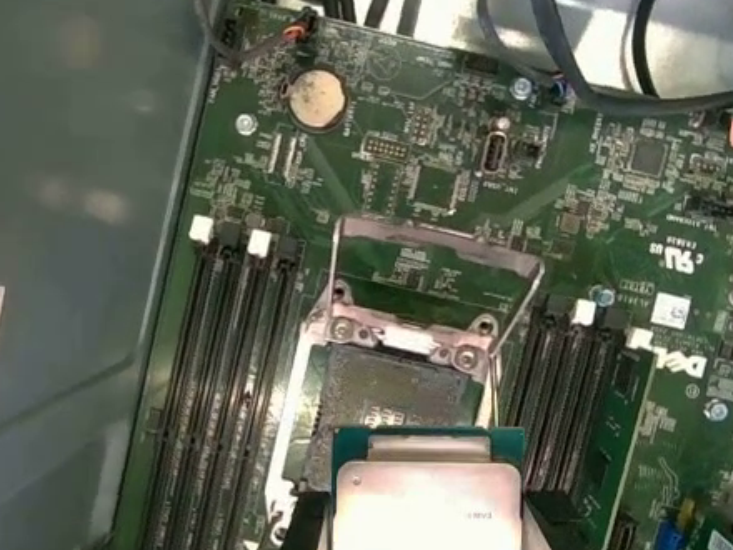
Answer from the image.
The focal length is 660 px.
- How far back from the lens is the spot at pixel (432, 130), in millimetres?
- 243mm
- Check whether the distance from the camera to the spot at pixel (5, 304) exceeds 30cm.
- no
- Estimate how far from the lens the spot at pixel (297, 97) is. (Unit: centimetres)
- 23.8cm
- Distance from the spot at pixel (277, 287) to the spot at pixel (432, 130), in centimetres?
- 8.1cm
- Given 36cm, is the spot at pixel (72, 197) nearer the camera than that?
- yes
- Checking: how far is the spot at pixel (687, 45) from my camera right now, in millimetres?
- 251mm
